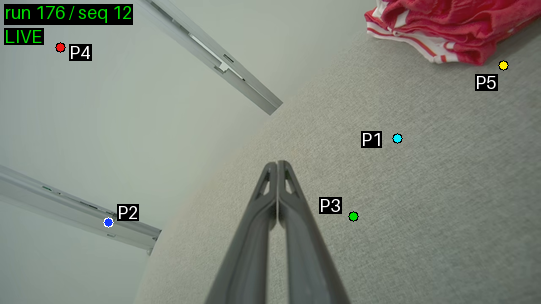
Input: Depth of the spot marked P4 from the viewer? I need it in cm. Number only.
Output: 62
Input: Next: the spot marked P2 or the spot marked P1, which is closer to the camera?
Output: spot marked P1
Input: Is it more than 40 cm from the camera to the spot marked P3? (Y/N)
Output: N
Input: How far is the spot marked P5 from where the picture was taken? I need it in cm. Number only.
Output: 15
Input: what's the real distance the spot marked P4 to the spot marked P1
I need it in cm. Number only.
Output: 95
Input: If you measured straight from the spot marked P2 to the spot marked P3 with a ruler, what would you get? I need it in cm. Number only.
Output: 140
